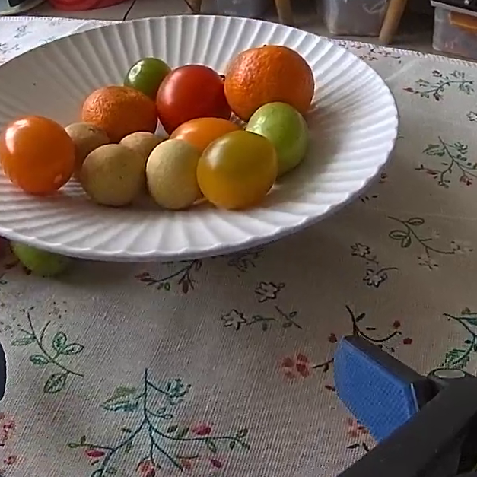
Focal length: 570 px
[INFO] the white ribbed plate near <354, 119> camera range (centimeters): 24
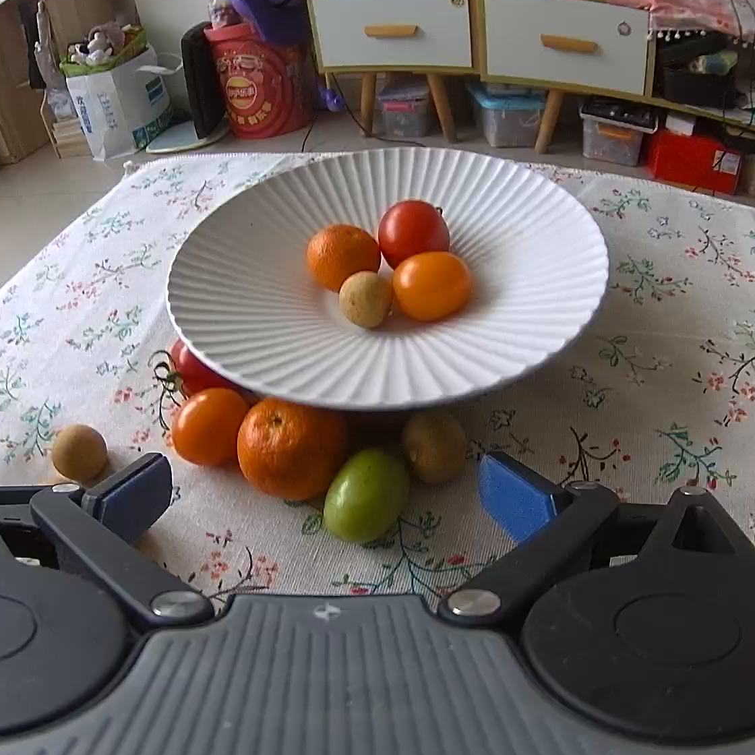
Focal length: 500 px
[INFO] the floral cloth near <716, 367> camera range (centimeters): 19
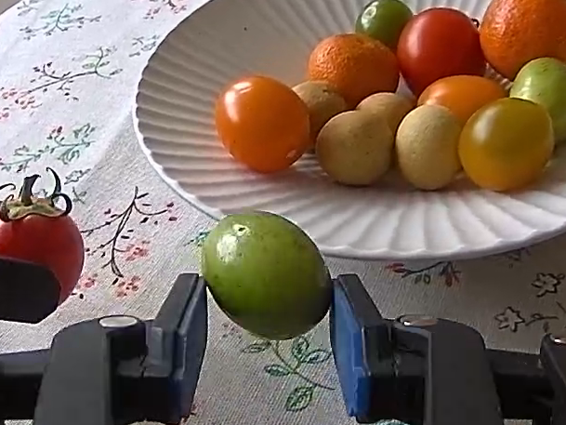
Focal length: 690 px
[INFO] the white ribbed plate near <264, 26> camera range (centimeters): 31
